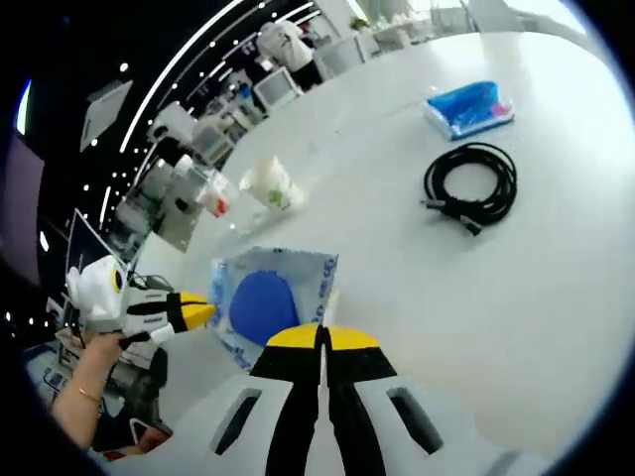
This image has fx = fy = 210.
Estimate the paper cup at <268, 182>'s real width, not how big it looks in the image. 5.4 cm
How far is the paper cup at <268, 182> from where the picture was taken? 26.8 cm
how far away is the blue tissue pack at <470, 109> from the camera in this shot 20.5 cm
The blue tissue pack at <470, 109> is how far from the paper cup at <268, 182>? 31.2 cm
